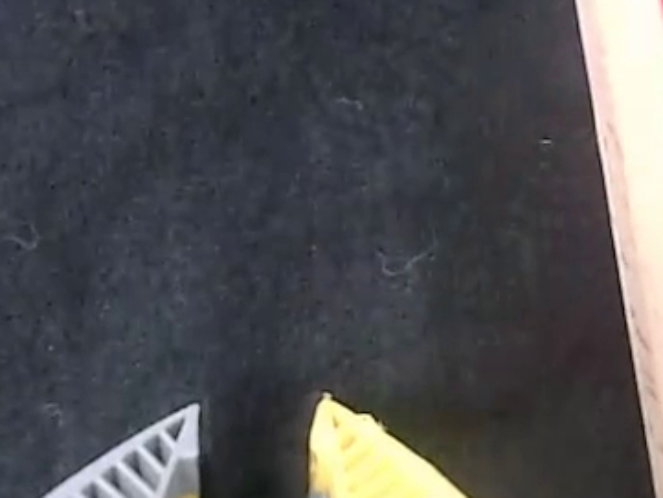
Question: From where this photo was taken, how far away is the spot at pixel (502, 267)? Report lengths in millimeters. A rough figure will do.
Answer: 143

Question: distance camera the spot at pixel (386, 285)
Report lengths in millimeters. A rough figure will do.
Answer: 142

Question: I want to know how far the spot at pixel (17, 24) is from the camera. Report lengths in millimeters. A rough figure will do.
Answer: 148

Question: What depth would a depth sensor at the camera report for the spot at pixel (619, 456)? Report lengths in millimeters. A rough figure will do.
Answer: 138

